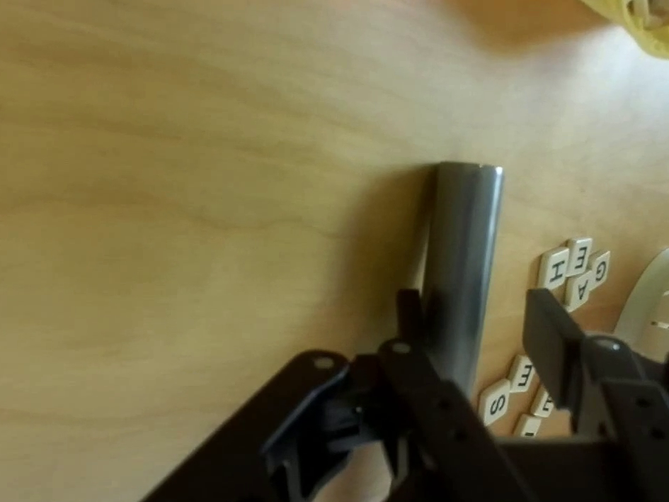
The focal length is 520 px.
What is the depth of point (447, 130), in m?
0.17
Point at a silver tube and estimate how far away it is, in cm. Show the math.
Position in the image: (470, 183)
Edge pixels: (425, 274), (489, 281)
Apparent size = √((489 − 425)² + (281 − 274)²) = 64 px
True size ≈ 2.0 cm
Depth = focal length × true size / apparent size = 520 × 2.0 / 64 = 16.2 cm
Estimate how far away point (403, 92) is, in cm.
15.2
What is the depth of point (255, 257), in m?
0.13
